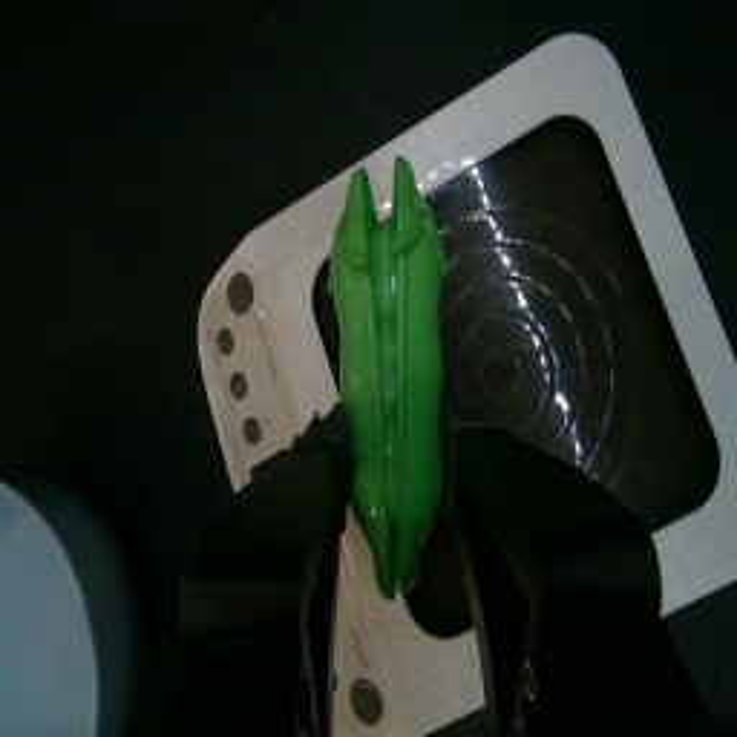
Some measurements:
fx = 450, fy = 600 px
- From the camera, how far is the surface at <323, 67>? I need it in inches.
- approx. 6.9 in
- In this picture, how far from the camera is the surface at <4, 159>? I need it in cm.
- approx. 20.3 cm
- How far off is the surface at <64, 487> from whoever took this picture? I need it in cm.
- approx. 18.4 cm
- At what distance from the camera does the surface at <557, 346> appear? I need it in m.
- approx. 0.156 m
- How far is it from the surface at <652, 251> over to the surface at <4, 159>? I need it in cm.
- approx. 26.9 cm
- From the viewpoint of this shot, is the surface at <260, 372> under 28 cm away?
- yes
